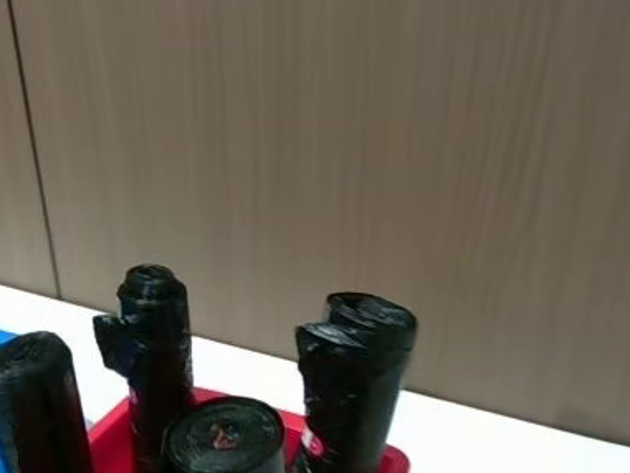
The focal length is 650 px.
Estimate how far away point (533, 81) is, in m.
0.398
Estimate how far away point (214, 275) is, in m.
0.581
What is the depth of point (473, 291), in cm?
47.4
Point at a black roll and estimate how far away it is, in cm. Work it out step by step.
Location: (27, 381)
Opposite edges: (4, 461), (88, 445)
Apparent span = sqrt((88 - 4)^2 + (461 - 445)^2) = 86 px
Physical span: about 3.7 cm
Depth = focal length * physical span / apparent span = 650 * 3.7 / 86 = 28.0 cm
